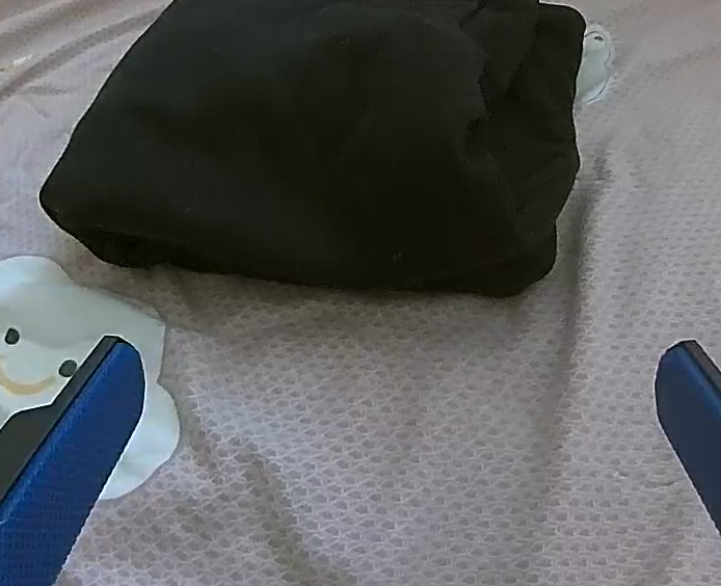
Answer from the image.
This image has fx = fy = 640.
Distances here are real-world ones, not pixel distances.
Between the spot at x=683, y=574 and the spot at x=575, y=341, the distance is 85 millimeters.
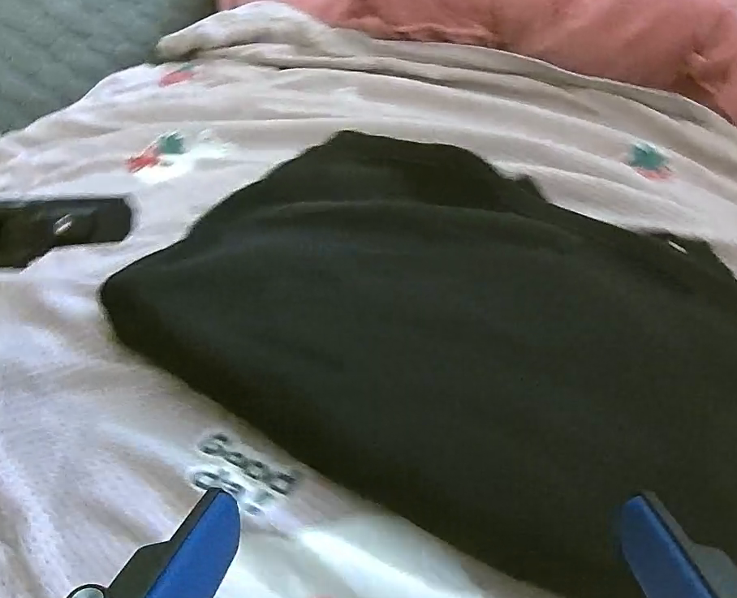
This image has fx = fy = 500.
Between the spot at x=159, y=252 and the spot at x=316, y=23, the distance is 507 millimeters.
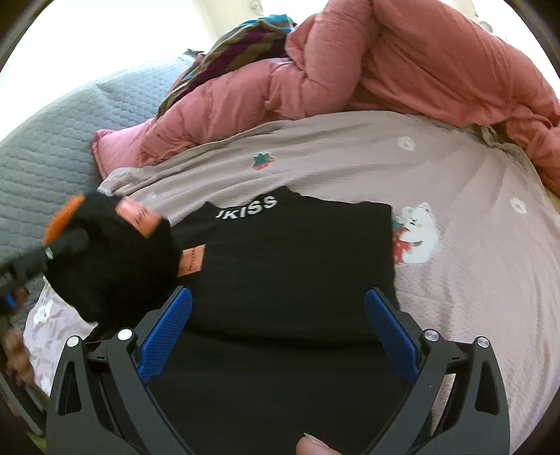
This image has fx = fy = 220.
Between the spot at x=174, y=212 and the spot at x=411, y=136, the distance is 487 millimeters.
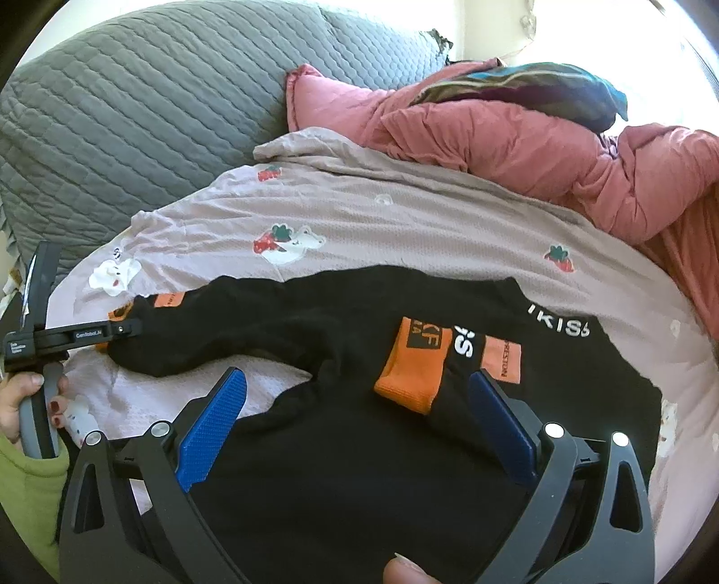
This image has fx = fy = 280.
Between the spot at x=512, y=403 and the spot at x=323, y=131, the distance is 657 millimeters.
